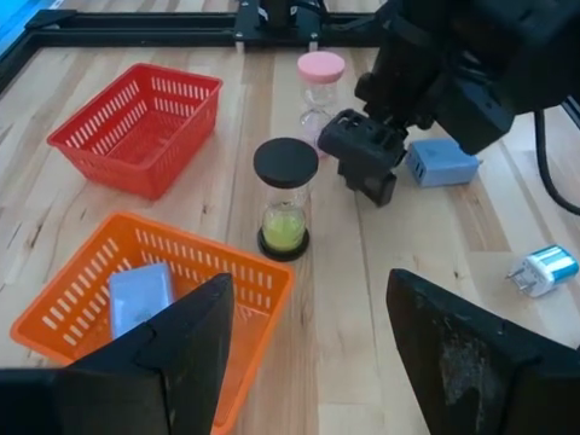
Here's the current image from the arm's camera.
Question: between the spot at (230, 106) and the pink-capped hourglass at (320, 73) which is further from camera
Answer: the spot at (230, 106)

